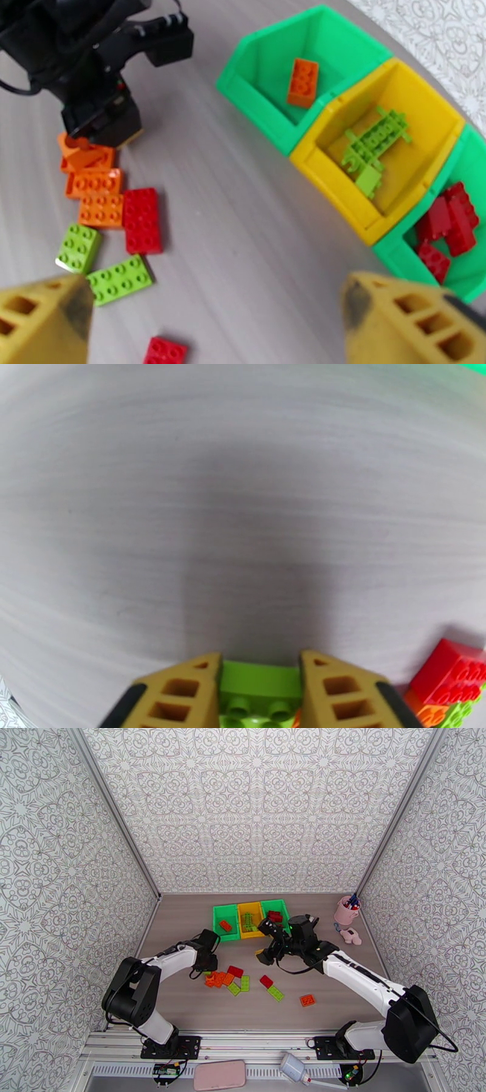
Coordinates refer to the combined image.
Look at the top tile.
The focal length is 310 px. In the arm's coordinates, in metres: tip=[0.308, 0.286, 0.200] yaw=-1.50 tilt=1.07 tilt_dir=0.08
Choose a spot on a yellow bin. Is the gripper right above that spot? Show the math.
Yellow bin: at (340, 173)
Going straight down, the gripper lands at: (227, 314)
Gap right in the picture ≈ 0.105 m
Gap up in the picture ≈ 0.116 m
Picture right, in the arm's axes = (cos(yaw), sin(yaw)) = (cos(-1.50), sin(-1.50)) = (0.071, -0.997)
Picture up, in the arm's axes = (-sin(yaw), cos(yaw)) = (0.997, 0.071)
Move = gap right × picture right + gap up × picture up = 0.105 × (0.071, -0.997) + 0.116 × (0.997, 0.071) = (0.123, -0.096) m
New position = tip + move = (0.308, 0.286) + (0.123, -0.096) = (0.431, 0.190) m
Distance to move = √(0.123² + (-0.096)²) = 0.156 m
Lined up (within 0.02 m)? 0.156 ≥ 0.02, so no
